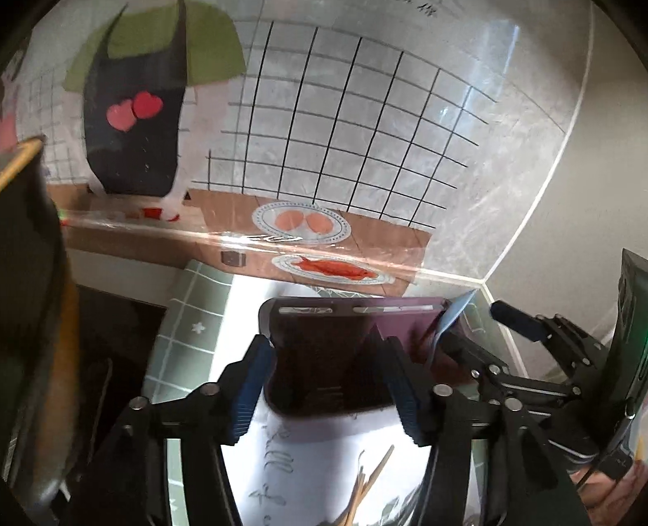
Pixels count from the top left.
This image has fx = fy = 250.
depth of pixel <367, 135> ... 23 cm
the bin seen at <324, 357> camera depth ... 19 cm
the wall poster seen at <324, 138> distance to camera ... 23 cm
